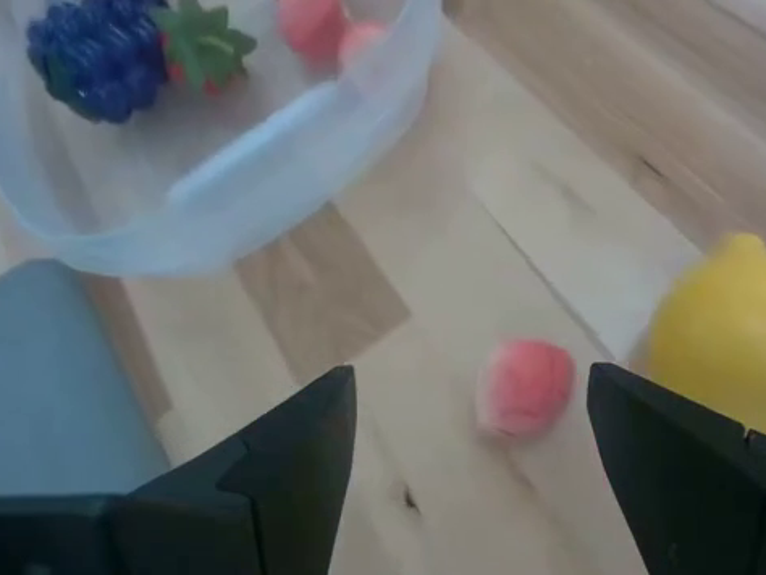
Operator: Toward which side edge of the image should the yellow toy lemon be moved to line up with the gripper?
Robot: Left.
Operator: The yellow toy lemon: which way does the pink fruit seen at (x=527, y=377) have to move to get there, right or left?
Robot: Right.
